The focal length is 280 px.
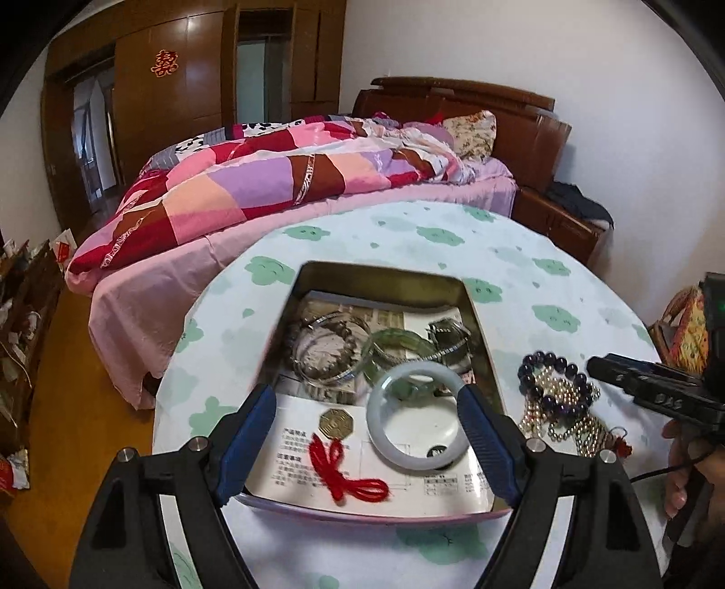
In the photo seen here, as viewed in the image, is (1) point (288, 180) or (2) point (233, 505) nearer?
(2) point (233, 505)

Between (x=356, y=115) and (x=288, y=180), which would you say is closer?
(x=288, y=180)

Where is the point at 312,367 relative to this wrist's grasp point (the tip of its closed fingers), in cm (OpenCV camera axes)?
(-3.9, 0.6, 7.3)

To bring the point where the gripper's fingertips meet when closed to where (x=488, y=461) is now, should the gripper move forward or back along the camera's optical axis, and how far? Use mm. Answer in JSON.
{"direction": "back", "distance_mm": 55}

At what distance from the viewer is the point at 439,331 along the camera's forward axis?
21.7 centimetres

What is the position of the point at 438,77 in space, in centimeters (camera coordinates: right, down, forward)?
(57.6, -184.6, 155.1)

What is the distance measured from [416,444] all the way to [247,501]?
0.369ft

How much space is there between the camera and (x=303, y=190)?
776 mm

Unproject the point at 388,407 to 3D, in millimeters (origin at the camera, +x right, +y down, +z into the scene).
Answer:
(16, 68, 189)

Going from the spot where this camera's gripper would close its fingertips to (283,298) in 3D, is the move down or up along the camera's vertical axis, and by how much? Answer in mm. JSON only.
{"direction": "up", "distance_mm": 48}

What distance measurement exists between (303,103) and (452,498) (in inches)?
137.64

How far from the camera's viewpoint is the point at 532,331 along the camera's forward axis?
25.9cm

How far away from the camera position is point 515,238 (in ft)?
1.309

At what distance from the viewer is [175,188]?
25.28 inches

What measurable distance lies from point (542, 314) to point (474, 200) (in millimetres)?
1037

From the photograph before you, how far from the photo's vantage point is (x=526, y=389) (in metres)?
0.204

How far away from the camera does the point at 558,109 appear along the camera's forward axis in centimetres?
102.4

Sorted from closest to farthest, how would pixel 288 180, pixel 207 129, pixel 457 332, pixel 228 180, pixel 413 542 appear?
pixel 413 542 → pixel 457 332 → pixel 228 180 → pixel 288 180 → pixel 207 129

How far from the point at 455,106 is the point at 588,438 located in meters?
2.052

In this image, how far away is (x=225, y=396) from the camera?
0.178 m

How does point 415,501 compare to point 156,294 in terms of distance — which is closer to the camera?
point 415,501

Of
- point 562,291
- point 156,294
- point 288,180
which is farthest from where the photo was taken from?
point 288,180

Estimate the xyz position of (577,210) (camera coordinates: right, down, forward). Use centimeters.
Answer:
(110.1, -53.1, 106.6)

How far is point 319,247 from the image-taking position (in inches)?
13.23

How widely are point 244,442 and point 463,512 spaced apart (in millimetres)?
141

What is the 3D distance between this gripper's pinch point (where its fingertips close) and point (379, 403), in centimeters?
4.3

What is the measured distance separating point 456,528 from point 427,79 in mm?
2481
